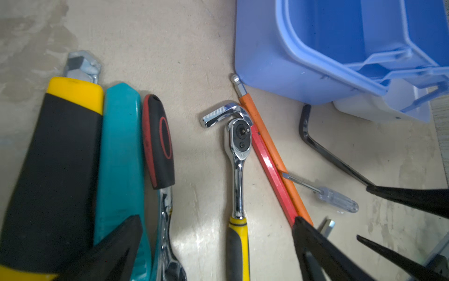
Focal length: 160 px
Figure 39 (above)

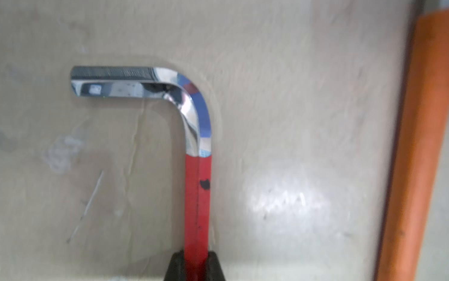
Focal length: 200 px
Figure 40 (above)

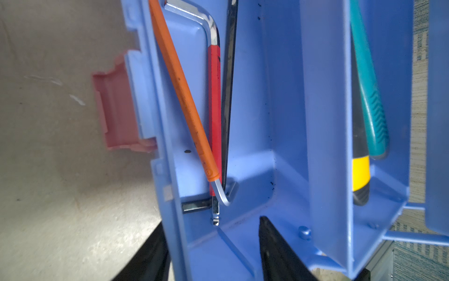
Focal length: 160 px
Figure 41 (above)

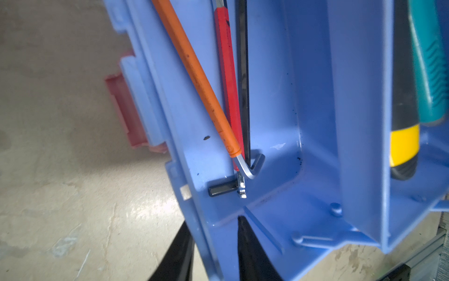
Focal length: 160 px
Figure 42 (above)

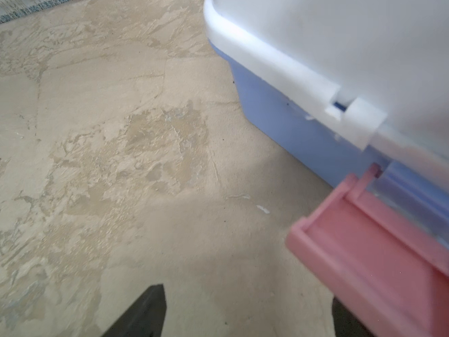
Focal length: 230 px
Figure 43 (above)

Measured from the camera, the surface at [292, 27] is 8 cm away.
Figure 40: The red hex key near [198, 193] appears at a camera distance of 8 cm.
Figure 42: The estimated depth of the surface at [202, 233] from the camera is 8 cm.
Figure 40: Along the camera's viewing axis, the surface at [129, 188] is 9 cm out.
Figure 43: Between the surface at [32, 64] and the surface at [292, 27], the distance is 33 cm.
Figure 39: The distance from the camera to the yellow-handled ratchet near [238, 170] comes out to 14 cm.
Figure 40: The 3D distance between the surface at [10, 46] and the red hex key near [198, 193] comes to 9 cm.
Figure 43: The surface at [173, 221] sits 17 cm from the camera.
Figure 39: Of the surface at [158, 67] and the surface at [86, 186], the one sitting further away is the surface at [158, 67].
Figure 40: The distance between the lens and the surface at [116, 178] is 8 cm.
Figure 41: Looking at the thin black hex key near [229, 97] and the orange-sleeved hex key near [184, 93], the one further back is the thin black hex key.
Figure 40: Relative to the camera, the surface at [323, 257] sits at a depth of 10 cm.
